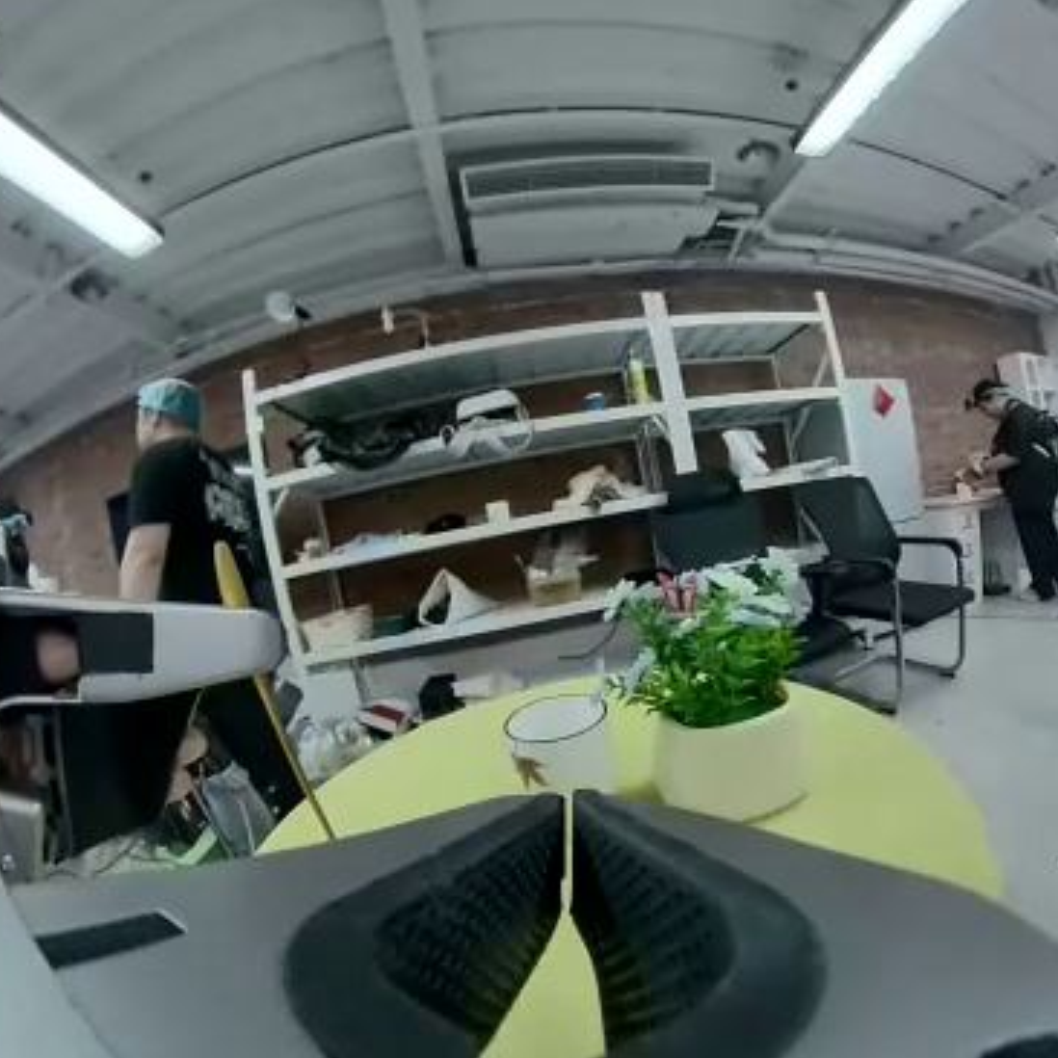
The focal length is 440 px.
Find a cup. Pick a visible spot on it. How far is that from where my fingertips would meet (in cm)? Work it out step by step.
Where the fingertips would meet: at (538, 782), depth ~ 10.7 cm
Cup: at (573, 758), depth ~ 31.5 cm
Ahead = object depth - fingertip depth = 31.5 - 10.7 = 20.8 cm
Right of the fingertips ~ 1.3 cm
Down from the fingertips ~ 8.4 cm
Distance = sqrt(ahead**2 + right**2 + down**2) = sqrt(20.8**2 + 1.3**2 + 8.4**2) = 22.5 cm
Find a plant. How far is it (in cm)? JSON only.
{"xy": [721, 646], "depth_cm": 31.8}
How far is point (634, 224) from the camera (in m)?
2.23
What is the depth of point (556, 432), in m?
2.11
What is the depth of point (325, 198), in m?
1.84
